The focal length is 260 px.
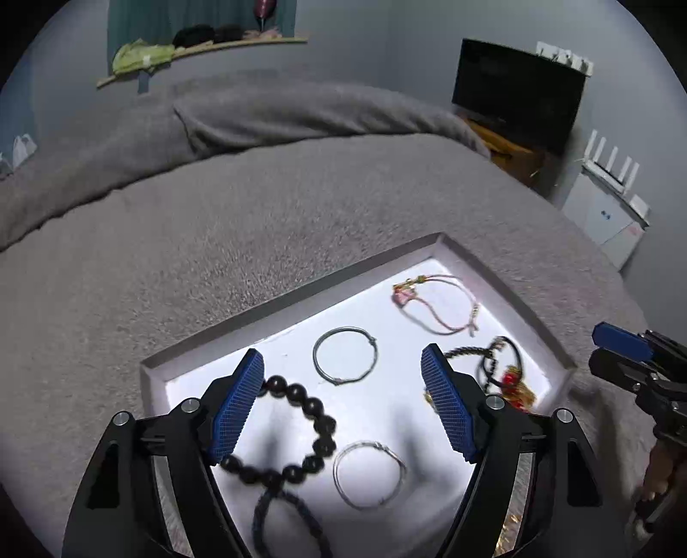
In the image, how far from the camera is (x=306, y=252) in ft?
0.897

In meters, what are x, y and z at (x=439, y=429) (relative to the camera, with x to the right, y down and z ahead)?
(0.069, 0.104, 0.159)

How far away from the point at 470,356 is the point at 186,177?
0.504 meters

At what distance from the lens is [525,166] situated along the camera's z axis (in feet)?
3.053

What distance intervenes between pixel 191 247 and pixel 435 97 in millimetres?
1963

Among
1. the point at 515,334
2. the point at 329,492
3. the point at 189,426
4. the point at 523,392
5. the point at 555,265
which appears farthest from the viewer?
the point at 555,265

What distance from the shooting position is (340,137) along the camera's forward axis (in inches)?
20.63

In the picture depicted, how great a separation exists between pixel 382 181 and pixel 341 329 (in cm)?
27.4

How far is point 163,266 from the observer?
0.249 meters

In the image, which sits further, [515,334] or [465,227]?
[465,227]

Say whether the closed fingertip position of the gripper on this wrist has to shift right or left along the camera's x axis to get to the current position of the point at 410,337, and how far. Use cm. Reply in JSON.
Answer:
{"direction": "right", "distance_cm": 5.5}

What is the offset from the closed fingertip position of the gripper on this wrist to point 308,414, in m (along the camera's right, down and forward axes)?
(-0.023, 0.052, 0.029)

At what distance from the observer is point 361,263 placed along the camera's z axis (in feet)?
0.711

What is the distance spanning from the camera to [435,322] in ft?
0.719

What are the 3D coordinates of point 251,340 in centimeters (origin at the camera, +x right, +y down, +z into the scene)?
(-7.1, 4.4, 19.3)

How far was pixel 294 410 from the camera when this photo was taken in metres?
0.167

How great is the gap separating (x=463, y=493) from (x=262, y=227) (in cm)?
32.6

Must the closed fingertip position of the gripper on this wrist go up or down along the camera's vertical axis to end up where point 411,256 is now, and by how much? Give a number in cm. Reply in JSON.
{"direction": "up", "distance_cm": 6.1}

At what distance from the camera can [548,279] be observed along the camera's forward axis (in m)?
0.263

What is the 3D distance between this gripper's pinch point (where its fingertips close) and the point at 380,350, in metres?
0.078

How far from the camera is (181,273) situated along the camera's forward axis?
0.244m

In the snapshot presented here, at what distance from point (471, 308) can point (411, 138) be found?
49.3cm

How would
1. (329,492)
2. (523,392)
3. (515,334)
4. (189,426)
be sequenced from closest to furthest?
1. (189,426)
2. (329,492)
3. (523,392)
4. (515,334)

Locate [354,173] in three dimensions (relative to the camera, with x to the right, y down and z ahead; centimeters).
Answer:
(1.7, -17.9, 40.4)

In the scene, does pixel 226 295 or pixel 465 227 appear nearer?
pixel 226 295

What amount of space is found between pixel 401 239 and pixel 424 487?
249mm

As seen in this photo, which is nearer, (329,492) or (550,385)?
(329,492)
